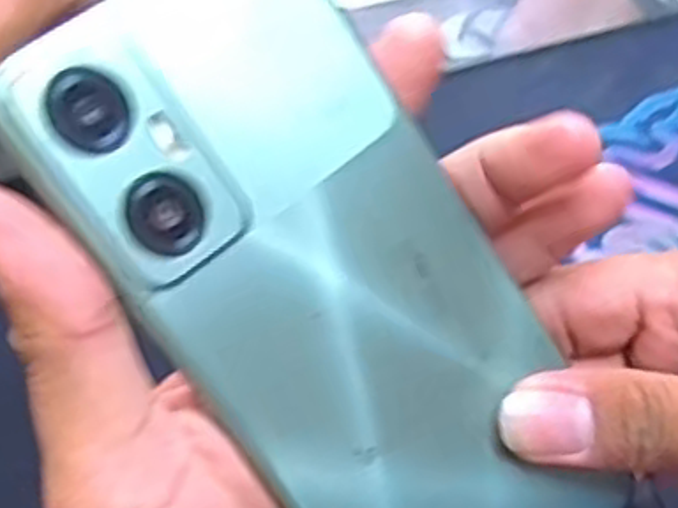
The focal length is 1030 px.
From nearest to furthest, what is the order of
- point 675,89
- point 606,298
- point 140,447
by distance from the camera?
point 140,447 < point 606,298 < point 675,89

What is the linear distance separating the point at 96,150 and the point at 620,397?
12.6 centimetres

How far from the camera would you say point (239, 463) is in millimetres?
212

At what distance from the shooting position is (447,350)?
0.765 feet

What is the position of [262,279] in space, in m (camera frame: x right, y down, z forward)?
(-0.016, 0.006, 0.220)

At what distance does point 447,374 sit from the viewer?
233 millimetres

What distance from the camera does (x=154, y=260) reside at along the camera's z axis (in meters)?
0.20

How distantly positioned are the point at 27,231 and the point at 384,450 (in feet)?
0.28

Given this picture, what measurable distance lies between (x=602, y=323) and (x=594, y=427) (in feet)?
0.09

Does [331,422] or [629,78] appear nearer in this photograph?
[331,422]

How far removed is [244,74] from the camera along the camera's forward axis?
0.22 meters

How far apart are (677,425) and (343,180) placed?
93 mm

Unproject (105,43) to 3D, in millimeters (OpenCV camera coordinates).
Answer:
(-45, -41, 207)

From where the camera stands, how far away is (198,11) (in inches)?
8.58

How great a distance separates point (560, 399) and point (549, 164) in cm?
5.4

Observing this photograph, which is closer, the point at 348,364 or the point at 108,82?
the point at 108,82

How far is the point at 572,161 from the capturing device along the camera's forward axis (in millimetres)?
225

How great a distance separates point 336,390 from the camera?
223 millimetres

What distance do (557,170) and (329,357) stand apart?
6.5cm

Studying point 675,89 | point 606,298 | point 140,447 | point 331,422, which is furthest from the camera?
point 675,89

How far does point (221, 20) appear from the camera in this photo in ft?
0.72

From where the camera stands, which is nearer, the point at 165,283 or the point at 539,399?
the point at 165,283

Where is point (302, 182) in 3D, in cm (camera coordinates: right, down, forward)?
(-0.7, -1.5, 22.0)
